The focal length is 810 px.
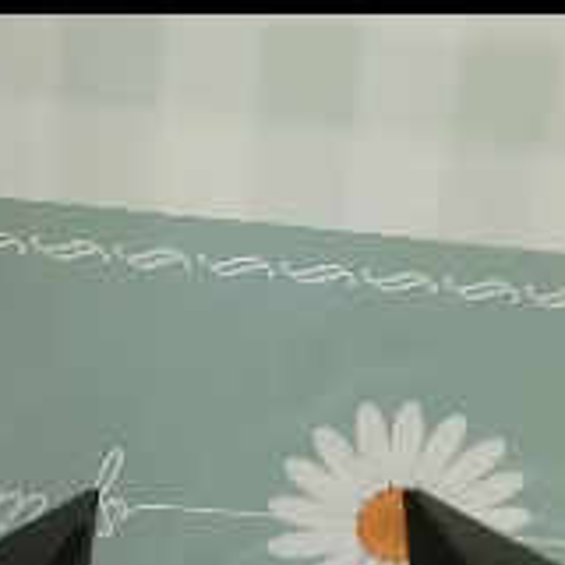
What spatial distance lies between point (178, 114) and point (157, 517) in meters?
0.18

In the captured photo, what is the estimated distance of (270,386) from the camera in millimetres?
361

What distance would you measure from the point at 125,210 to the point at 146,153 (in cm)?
2.5

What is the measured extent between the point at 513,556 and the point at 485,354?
21.8 centimetres

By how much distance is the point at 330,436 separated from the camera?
1.200 ft

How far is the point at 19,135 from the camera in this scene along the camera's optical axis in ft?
1.11

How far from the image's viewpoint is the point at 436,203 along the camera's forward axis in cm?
35.2

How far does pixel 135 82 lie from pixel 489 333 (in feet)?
0.61

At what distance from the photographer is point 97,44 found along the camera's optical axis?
1.098ft

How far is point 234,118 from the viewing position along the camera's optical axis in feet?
1.12

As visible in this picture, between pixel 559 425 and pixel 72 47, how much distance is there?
0.27m

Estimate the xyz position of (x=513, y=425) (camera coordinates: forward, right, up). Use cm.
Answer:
(36.9, 10.5, -6.5)

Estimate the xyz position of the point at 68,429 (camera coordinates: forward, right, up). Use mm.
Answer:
(360, -97, -66)

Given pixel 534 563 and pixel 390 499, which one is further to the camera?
pixel 390 499

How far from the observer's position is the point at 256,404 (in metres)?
0.36

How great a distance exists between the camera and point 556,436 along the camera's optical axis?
371 mm

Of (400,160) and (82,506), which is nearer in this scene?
(82,506)

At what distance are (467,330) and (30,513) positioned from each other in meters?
0.22

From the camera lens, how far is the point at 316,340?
1.177ft

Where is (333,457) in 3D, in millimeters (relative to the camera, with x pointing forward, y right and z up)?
(368, 24, -80)
